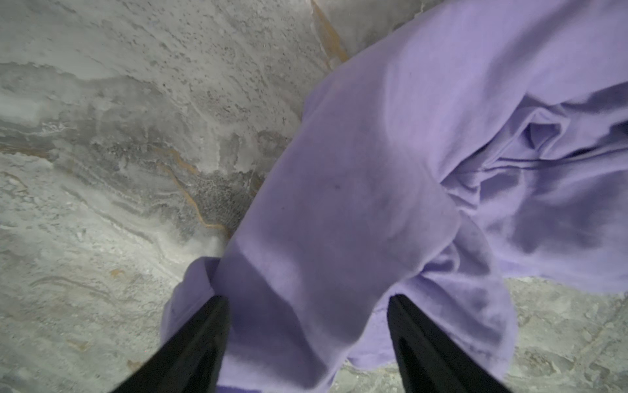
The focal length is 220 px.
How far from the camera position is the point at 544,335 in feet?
0.615

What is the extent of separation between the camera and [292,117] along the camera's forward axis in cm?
13.5

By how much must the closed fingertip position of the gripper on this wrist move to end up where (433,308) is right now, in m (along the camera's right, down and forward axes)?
(0.064, 0.010, 0.018)

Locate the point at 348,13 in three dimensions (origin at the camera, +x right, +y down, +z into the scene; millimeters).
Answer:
(23, -91, 125)

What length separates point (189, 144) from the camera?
5.27 inches

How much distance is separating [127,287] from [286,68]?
17.2 centimetres

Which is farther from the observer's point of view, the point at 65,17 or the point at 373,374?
the point at 373,374

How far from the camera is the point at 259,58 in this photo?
127 mm

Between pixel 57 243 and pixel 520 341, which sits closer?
pixel 57 243

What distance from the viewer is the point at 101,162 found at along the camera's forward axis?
5.21 inches

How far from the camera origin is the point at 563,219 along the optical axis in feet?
0.445

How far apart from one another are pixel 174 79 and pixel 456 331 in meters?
0.196

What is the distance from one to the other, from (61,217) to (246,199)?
0.377 ft

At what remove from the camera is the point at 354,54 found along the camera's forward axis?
0.130 meters

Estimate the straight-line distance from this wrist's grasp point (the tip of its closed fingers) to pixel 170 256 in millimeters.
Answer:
107

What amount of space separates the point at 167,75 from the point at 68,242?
120mm

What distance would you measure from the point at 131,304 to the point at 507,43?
0.273 meters

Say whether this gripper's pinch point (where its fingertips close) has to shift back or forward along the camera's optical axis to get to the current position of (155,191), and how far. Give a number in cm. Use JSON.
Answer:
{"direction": "forward", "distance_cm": 4.3}

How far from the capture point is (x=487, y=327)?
10.4cm

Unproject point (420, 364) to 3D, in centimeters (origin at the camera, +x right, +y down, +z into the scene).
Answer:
(3.8, 5.8, 7.5)

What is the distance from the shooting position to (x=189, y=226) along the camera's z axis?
0.144m

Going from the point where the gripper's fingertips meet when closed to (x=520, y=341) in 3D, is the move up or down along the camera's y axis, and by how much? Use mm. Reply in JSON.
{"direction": "down", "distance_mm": 75}

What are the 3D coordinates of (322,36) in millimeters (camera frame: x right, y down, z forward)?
(7, -80, 127)

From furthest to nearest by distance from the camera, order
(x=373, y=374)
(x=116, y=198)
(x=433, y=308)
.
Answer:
(x=373, y=374) → (x=116, y=198) → (x=433, y=308)

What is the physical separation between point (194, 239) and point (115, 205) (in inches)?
2.02

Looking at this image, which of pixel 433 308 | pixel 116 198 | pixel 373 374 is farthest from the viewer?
pixel 373 374
